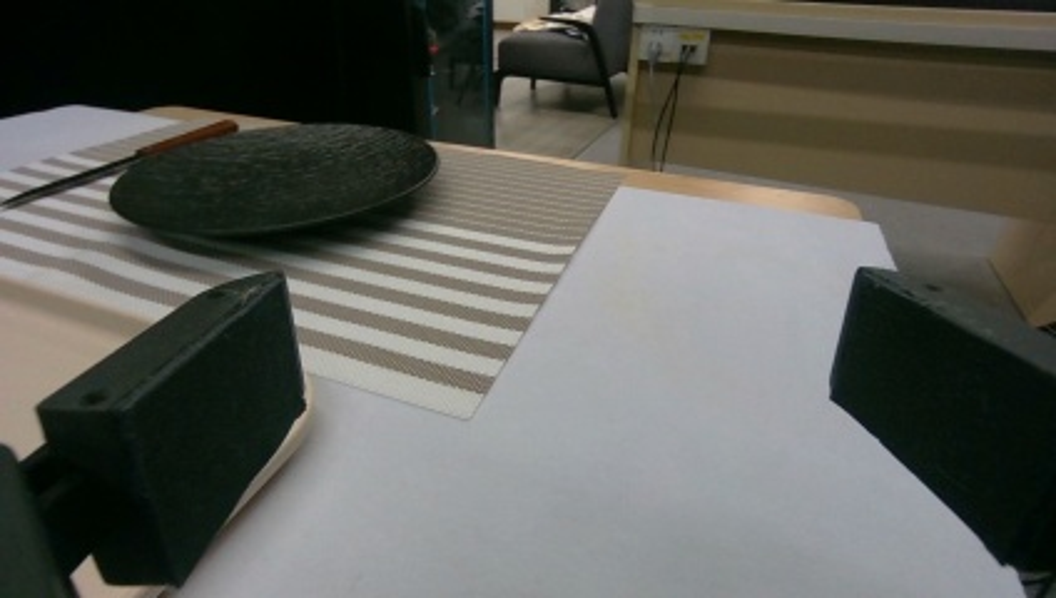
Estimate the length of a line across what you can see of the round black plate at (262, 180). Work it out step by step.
Actual span ≈ 20.2 cm
Edges: (110, 199), (436, 161)
Span in the image = √((436 − 110)² + (199 − 161)²) = 328 px
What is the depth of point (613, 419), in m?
0.208
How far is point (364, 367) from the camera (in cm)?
23.2
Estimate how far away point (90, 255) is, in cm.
30.8
